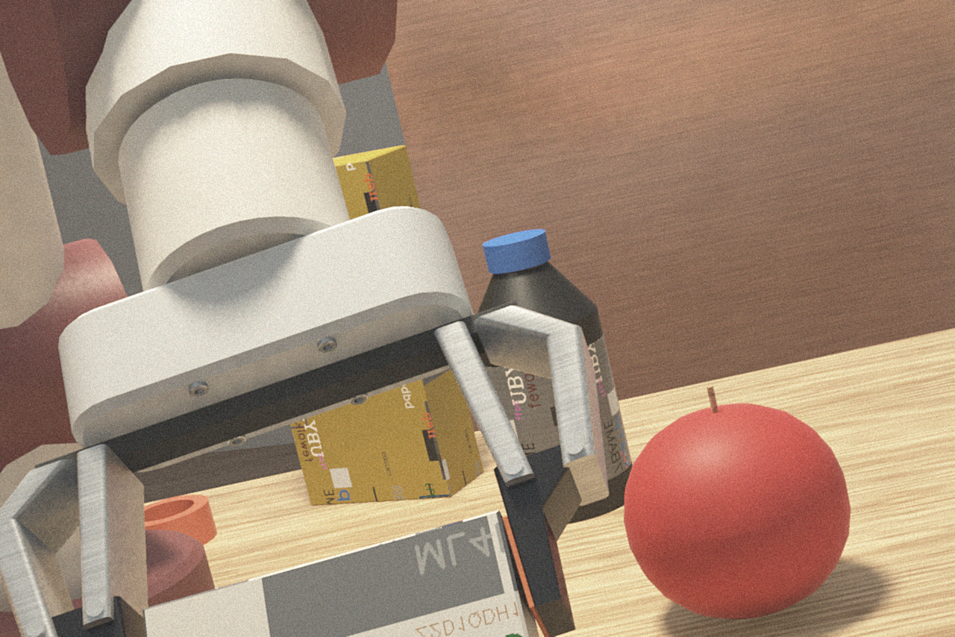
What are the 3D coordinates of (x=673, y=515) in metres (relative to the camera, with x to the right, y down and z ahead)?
(0.070, 0.070, 0.623)

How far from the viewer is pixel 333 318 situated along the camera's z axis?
1.413 ft

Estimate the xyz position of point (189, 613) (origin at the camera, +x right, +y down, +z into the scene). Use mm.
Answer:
(-67, 69, 407)

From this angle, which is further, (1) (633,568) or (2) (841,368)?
(2) (841,368)

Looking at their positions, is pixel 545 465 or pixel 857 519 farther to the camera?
pixel 857 519

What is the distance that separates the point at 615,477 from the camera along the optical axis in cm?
81.2

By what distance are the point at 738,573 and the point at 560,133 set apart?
1318 mm

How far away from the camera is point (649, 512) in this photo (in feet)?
2.072

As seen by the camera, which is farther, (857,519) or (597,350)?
(597,350)

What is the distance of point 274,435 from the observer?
4474 millimetres

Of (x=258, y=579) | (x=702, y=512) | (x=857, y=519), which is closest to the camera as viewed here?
(x=258, y=579)

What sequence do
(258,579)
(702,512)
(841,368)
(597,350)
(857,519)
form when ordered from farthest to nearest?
1. (841,368)
2. (597,350)
3. (857,519)
4. (702,512)
5. (258,579)

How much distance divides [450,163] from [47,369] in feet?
3.999

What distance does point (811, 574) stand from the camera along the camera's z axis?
0.626m

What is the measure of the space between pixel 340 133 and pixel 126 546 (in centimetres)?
13.8

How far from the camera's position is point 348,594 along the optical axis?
1.314 feet

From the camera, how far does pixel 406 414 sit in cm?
89.1

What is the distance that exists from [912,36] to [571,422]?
1.561 meters

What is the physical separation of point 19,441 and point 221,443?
0.946 ft

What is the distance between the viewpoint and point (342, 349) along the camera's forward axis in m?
0.438

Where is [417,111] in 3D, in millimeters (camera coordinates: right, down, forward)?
(-65, -226, 1902)

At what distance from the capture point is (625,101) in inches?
74.56

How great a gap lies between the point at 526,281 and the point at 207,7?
0.350m
